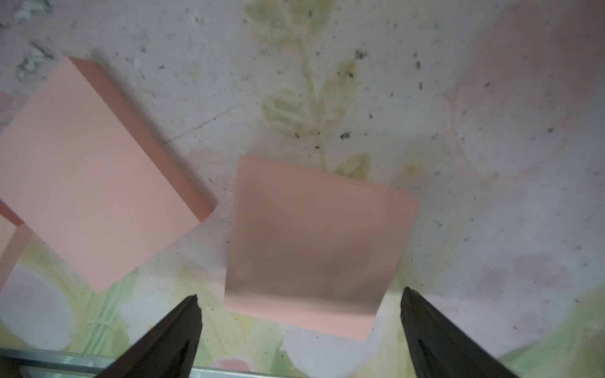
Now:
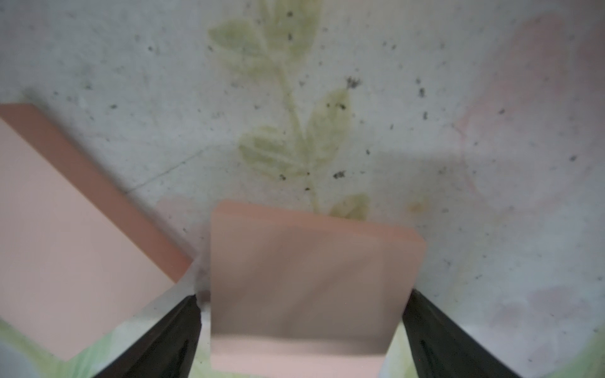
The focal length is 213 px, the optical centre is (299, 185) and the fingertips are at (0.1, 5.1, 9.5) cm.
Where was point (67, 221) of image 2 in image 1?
[116, 161]
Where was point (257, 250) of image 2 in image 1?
[272, 196]
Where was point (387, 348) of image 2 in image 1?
[378, 305]
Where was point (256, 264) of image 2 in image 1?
[269, 209]
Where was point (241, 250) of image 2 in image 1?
[258, 196]
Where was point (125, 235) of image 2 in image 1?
[163, 176]
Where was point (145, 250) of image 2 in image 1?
[178, 191]
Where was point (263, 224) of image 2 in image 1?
[278, 173]
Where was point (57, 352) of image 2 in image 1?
[91, 281]
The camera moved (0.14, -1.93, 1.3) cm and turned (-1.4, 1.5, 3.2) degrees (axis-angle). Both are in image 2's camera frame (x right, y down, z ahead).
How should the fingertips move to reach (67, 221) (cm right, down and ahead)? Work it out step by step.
In image 1: (116, 161)
Lens distortion: small
With the camera's turn undone = (116, 161) rotated by (1.4, -1.5, -3.2) degrees = (104, 166)
Disparity in y = 166 − 221 = -55 px
Pixels from centre = 166 − 185 = -19 px
Depth = (focal length × move down − pixels from centre × move ahead) ÷ disparity = (213 × (-1.93) − (-19) × 1.3) ÷ (-55) = (-411.09 − (-24.7)) ÷ (-55) = -386.39 ÷ (-55) = 7.0 cm
Right of the camera = (x − centre x) × depth ÷ focal length = (67 − 299) × 7.0 ÷ 213 = -7.6 cm
Down from the camera = (y − centre y) × depth ÷ focal length = (221 − 185) × 7.0 ÷ 213 = 1.2 cm
Offset = (right, down, depth) − fingertips = (-7.6, 1.2, 7.0) − (0.1, 5.1, 9.5) = (-7.7, -3.9, -2.5) cm
Between the fingers? no
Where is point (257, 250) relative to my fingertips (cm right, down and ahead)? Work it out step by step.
In image 1: (272, 196)
Lens distortion: small
With the camera's turn undone = (272, 196) rotated by (1.4, -1.5, -3.2) degrees = (267, 192)
Disparity in y = 192 − 250 = -58 px
Pixels from centre = 192 − 185 = 7 px
Depth = (focal length × move down − pixels from centre × move ahead) ÷ disparity = (213 × (-1.93) − 7 × 1.3) ÷ (-58) = (-411.09 − 9.1) ÷ (-58) = -420.19 ÷ (-58) = 7.2 cm
Right of the camera ≈ -1.4 cm
Down from the camera ≈ 2.0 cm
Offset = (right, down, depth) − fingertips = (-1.4, 2.0, 7.2) − (0.1, 5.1, 9.5) = (-1.5, -3.1, -2.3) cm
Between the fingers? no
